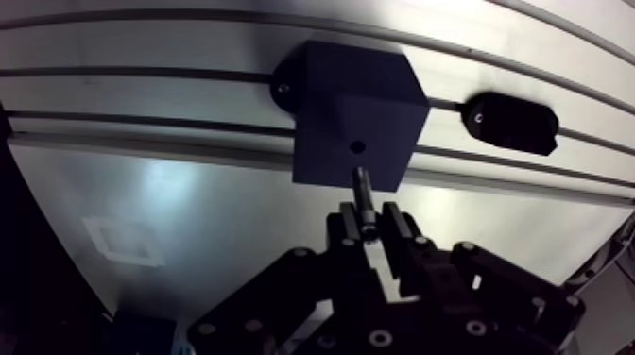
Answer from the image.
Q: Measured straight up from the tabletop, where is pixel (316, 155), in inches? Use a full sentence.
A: Pixel (316, 155) is 2.6 inches above the tabletop.
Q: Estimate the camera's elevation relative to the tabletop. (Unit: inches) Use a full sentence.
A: The lens's height over the tabletop is 9.7 inches.
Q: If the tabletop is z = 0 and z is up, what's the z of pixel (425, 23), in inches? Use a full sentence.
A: Relative to the tabletop, the height of pixel (425, 23) is 0.0 inches.
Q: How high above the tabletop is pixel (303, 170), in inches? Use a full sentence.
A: Pixel (303, 170) is 2.6 inches above the tabletop.
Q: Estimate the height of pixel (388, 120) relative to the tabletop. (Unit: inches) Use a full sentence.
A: Measured up from the tabletop, pixel (388, 120) is at 2.6 inches.
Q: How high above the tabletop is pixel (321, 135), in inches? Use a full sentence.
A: Pixel (321, 135) is 2.6 inches above the tabletop.
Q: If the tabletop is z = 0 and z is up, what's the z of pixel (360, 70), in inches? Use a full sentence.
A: Relative to the tabletop, the height of pixel (360, 70) is 1.4 inches.
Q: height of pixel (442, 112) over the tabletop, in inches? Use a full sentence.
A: Relative to the tabletop, the height of pixel (442, 112) is 0.0 inches.
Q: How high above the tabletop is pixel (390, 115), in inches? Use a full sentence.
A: Relative to the tabletop, the height of pixel (390, 115) is 2.6 inches.
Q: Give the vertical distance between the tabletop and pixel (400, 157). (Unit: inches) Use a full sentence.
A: Relative to the tabletop, the height of pixel (400, 157) is 2.6 inches.
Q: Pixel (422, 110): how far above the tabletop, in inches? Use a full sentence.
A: Pixel (422, 110) is 2.6 inches above the tabletop.
